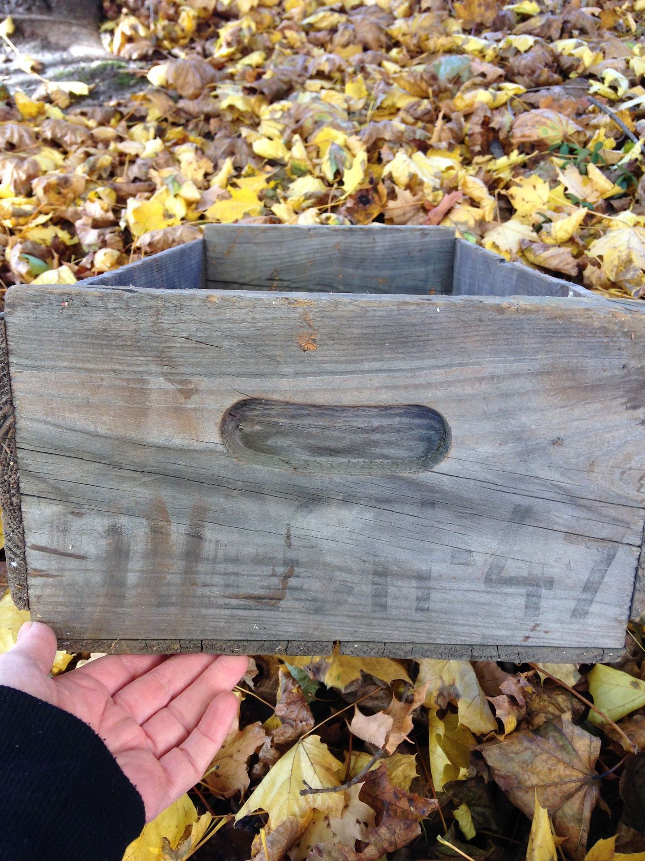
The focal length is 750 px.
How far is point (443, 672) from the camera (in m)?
0.442
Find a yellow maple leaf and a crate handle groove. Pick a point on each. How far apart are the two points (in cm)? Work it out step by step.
Yellow maple leaf: pixel (294, 780), depth ≈ 40.1 cm
Crate handle groove: pixel (335, 437), depth ≈ 37.6 cm
Gap across the image ≈ 18.5 cm
Depth gap = 40.1 - 37.6 = 2.5 cm
Distance = √(gap across the image² + depth gap²) = √(18.5² + 2.5²) = 18.7 cm
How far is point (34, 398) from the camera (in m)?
0.361
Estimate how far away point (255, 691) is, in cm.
47.6
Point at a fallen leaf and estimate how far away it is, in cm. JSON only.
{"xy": [549, 776], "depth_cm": 39.5}
